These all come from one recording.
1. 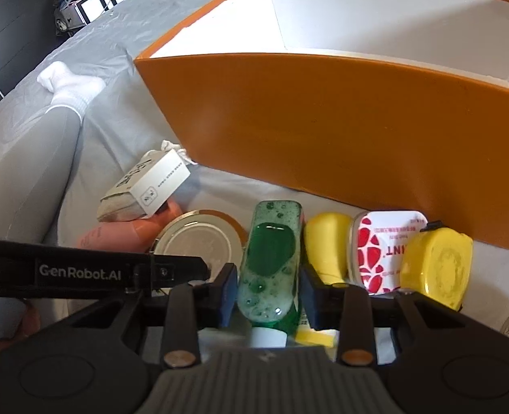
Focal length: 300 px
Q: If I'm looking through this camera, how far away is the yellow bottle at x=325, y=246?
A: 173mm
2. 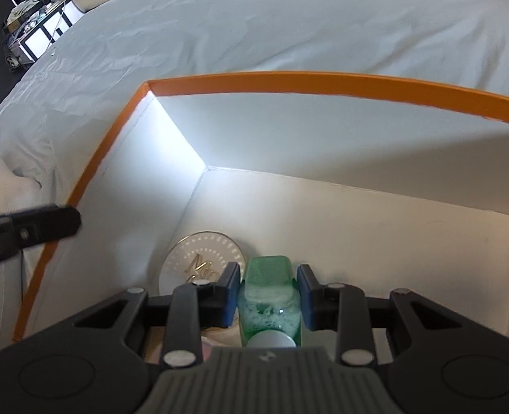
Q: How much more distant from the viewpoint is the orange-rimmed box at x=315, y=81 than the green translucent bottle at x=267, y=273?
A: 22mm
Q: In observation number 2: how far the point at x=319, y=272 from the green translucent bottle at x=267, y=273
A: 96mm
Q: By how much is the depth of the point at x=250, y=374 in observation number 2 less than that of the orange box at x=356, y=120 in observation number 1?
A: 90mm
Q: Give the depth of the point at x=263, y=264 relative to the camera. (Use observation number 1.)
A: 164mm
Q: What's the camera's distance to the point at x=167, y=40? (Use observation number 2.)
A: 511mm
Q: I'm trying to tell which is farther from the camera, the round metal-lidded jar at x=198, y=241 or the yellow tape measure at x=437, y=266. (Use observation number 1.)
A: the round metal-lidded jar
